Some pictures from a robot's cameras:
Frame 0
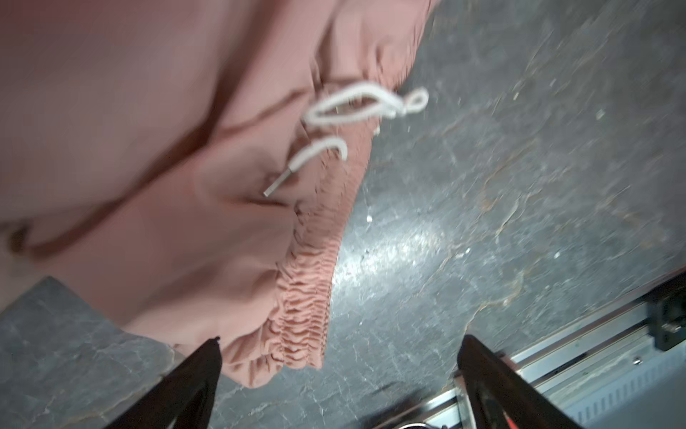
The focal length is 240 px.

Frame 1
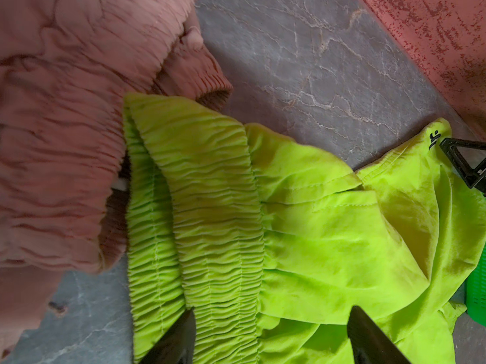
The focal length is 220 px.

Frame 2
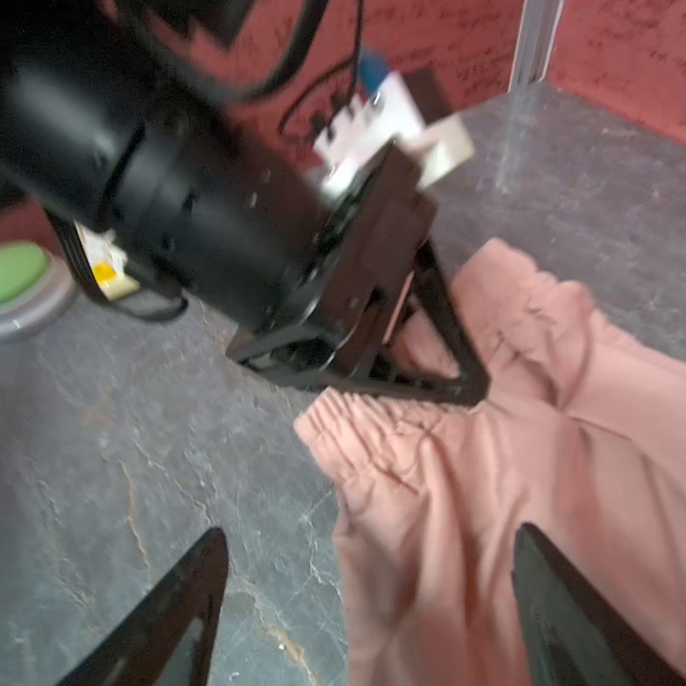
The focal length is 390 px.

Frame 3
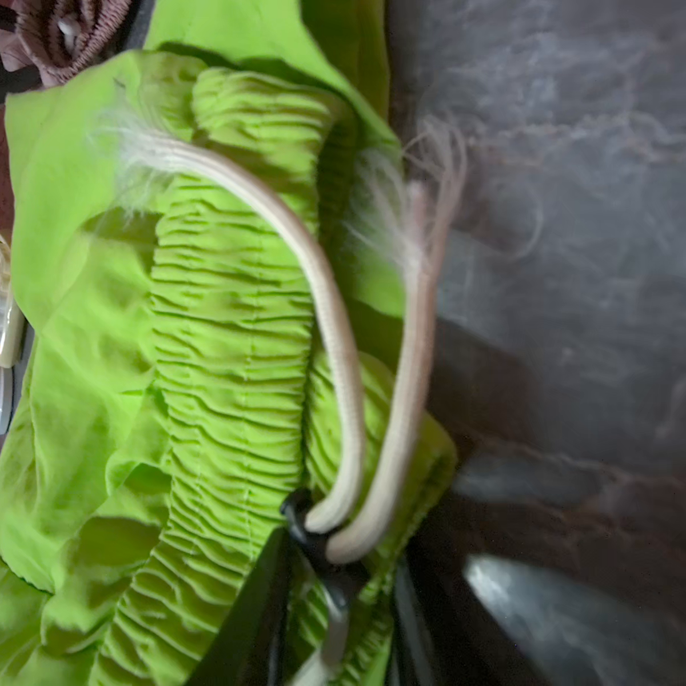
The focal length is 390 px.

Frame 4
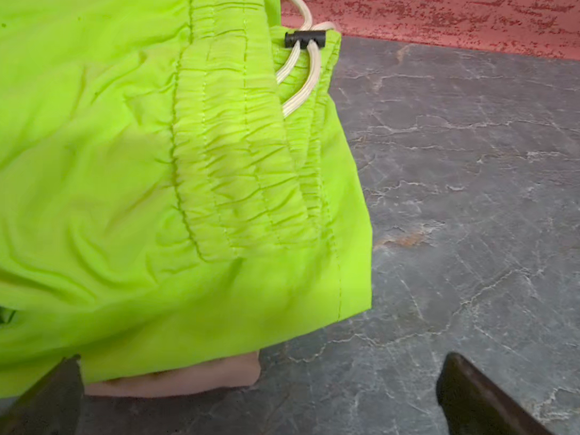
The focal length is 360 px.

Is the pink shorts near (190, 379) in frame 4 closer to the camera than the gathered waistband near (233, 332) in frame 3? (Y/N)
N
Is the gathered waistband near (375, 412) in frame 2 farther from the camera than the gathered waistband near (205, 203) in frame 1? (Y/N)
Y
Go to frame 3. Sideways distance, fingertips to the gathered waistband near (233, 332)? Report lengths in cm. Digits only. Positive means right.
-2.3
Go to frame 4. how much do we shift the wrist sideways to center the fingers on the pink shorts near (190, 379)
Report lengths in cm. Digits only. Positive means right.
-2.9
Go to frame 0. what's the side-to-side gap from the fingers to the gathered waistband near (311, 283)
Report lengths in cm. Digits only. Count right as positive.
-1.7
